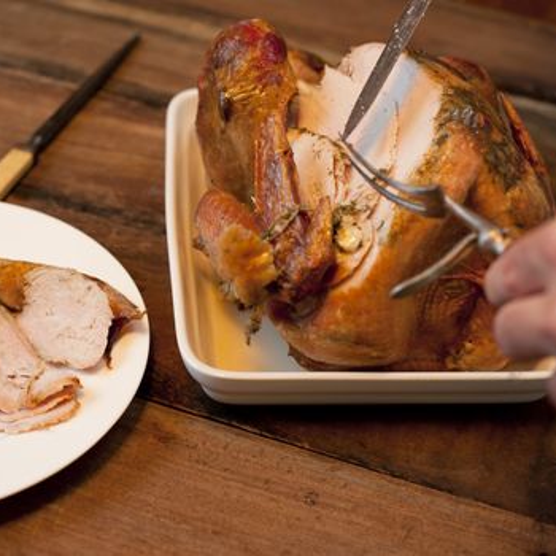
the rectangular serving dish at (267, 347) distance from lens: 949 millimetres
